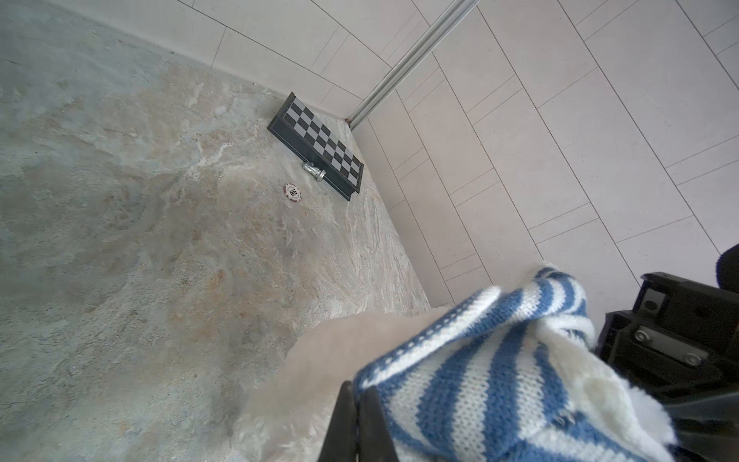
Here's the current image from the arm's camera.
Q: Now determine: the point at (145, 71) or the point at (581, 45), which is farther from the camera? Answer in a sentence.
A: The point at (581, 45) is more distant.
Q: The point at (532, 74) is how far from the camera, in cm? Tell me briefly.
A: Somewhere near 61.1 centimeters.
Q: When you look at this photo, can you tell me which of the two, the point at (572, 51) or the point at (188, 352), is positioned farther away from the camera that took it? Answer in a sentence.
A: The farther one is the point at (572, 51).
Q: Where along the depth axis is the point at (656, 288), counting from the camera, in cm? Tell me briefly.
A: Roughly 17.1 centimeters.
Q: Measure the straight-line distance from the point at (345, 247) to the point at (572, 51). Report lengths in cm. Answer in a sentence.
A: The distance is about 64.2 centimeters.
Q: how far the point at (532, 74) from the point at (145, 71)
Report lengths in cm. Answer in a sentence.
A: They're about 78.9 centimeters apart.
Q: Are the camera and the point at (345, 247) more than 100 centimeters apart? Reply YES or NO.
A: NO
